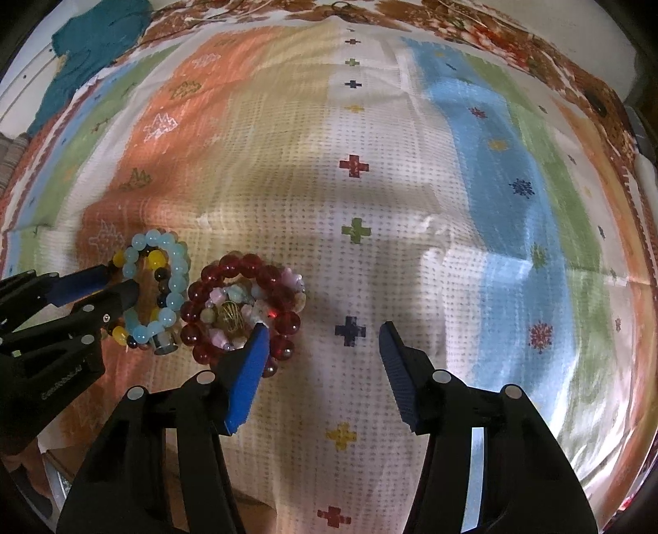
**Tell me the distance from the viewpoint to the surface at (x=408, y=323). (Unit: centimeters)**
12.7 cm

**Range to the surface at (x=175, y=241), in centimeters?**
14.3 cm

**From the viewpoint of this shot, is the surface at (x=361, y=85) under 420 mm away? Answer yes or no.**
Yes

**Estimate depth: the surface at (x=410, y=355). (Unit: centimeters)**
8.8 cm

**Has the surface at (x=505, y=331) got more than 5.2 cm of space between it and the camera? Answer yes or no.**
Yes

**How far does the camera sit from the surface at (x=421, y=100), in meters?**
0.195 m

